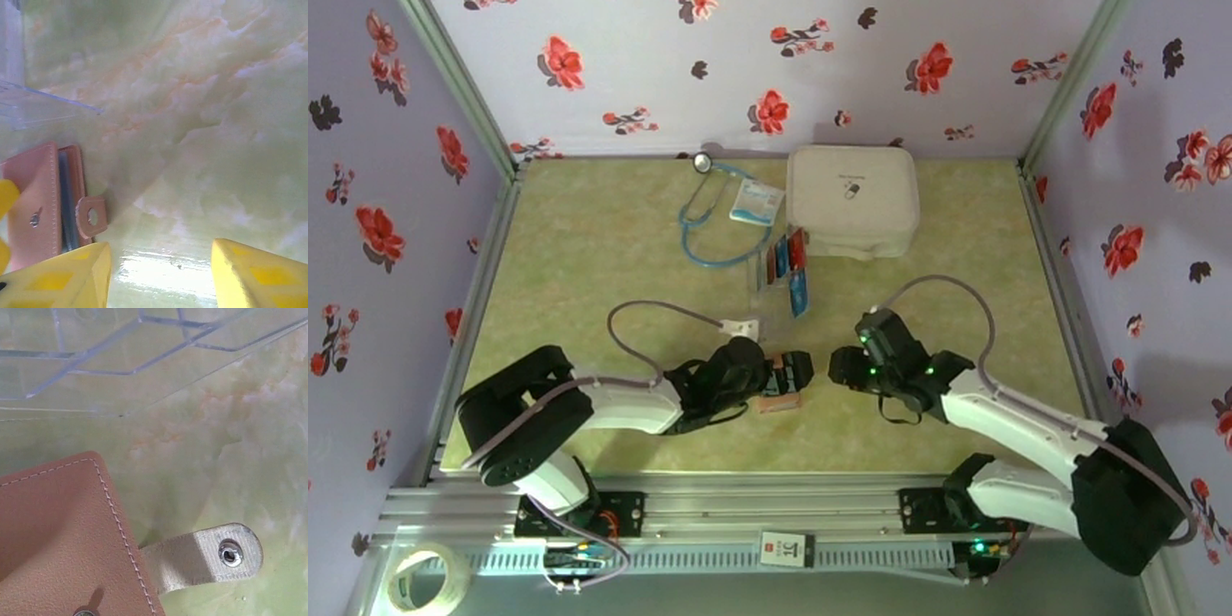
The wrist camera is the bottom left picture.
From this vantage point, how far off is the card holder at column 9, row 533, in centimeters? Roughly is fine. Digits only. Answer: 10
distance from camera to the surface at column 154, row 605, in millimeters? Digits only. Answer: 123
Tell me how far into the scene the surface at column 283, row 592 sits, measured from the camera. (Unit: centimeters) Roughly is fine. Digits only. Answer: 20
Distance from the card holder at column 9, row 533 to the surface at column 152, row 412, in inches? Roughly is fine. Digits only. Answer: 3
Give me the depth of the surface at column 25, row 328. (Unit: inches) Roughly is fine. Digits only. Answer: 5
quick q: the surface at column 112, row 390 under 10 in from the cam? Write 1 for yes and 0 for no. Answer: 1
